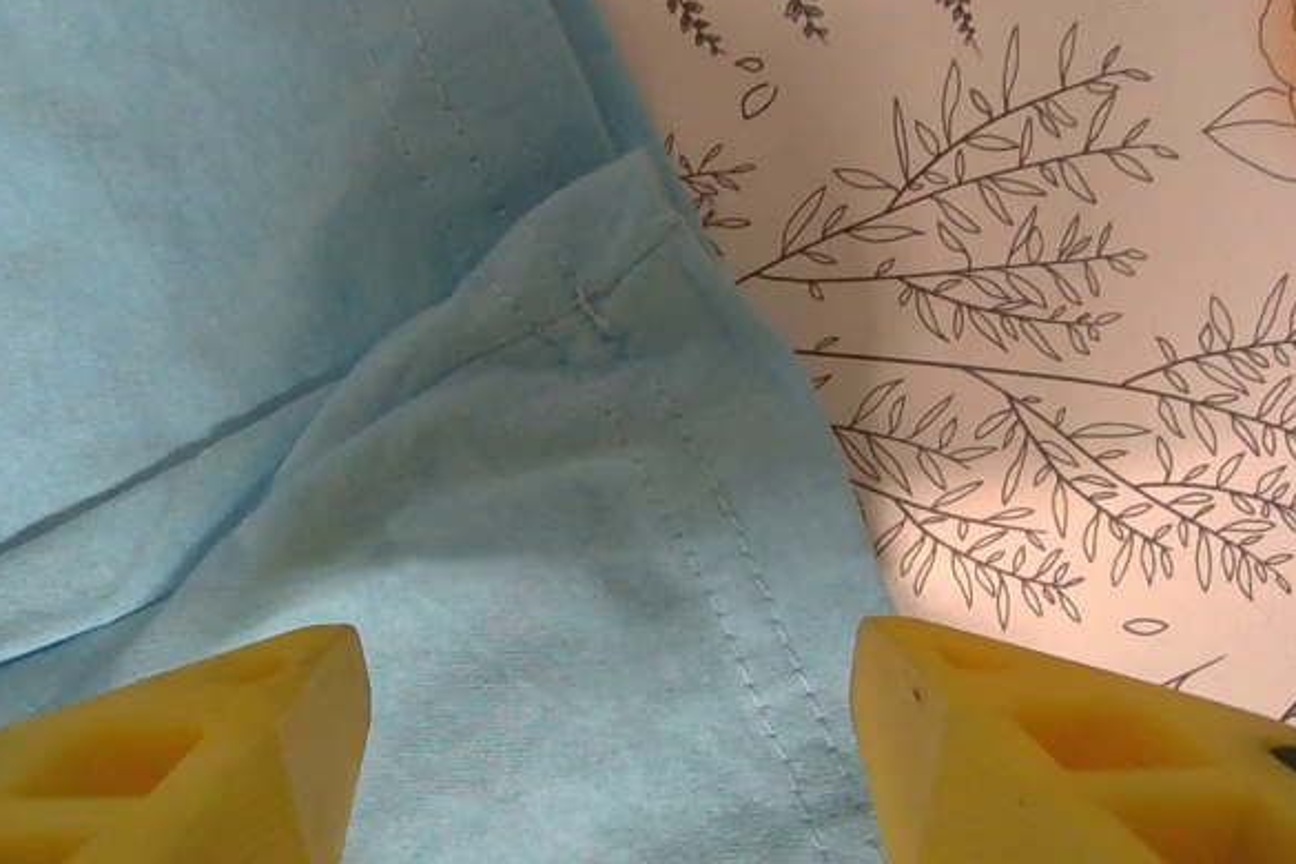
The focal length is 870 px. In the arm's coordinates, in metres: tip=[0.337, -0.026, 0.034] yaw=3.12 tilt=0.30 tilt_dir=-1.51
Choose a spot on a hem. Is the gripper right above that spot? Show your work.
Hem: pixel (701, 457)
Going straight down, the gripper lands at: (612, 598)
Gap right in the image: about 0.012 m
Gap up in the image: about 0.017 m
Image right, in the arm's axes = (cos(yaw), sin(yaw)) = (cos(3.12), sin(3.12)) = (-1.000, 0.022)
Image up, in the arm's axes = (-sin(yaw), cos(yaw)) = (-0.022, -1.000)
Move = gap right * image right + gap up * image up = 0.012 * (-1.000, 0.022) + 0.017 * (-0.022, -1.000) = (-0.012, -0.017) m
Target = tip + move = (0.337, -0.026) + (-0.012, -0.017) = (0.325, -0.043) m
Length of the move = sqrt((-0.012)^2 + (-0.017)^2) = 0.021 m
Lined up (within 0.02 m)? 0.021 >= 0.02, so no
